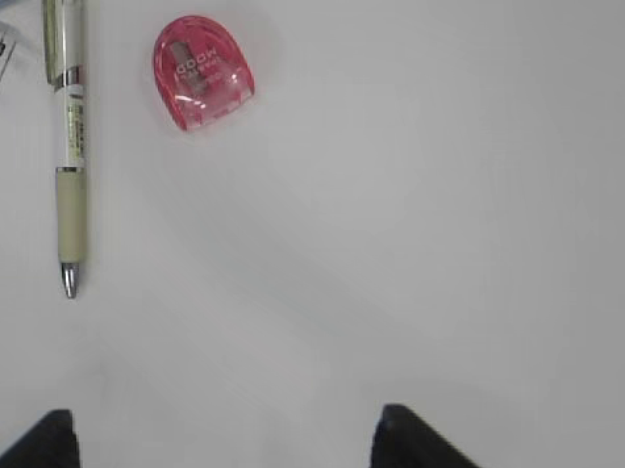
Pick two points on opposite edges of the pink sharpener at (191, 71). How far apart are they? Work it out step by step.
Real size ~ 3.6 cm
Edge pixels: (160, 87), (239, 48)
Apparent size = sqrt((239 - 160)**2 + (87 - 48)**2) = 88 px
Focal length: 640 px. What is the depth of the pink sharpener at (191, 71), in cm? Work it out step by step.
Depth = focal length * real size / apparent size = 640 * 3.6 / 88 = 26.2 cm
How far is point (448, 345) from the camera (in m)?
0.30
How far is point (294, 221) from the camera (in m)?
0.29
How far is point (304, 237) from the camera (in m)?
0.29
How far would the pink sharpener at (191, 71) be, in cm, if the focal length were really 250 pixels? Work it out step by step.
Depth = focal length * real size / apparent size = 250 * 3.6 / 88 = 10.2 cm
